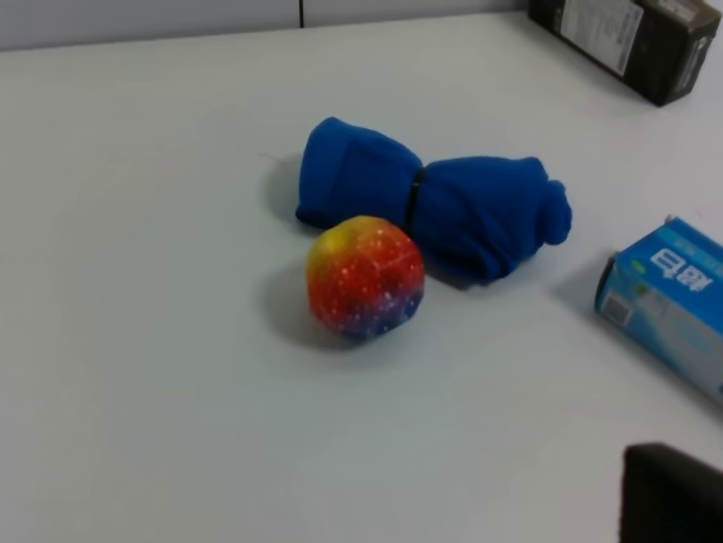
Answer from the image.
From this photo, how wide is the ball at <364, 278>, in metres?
I'd estimate 0.062 metres.
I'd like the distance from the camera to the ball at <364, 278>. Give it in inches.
Estimated at 15.4 inches.
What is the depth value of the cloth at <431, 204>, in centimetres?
43.9 centimetres, roughly.
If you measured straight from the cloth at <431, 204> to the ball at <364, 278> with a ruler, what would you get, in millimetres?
Roughly 77 millimetres in a straight line.
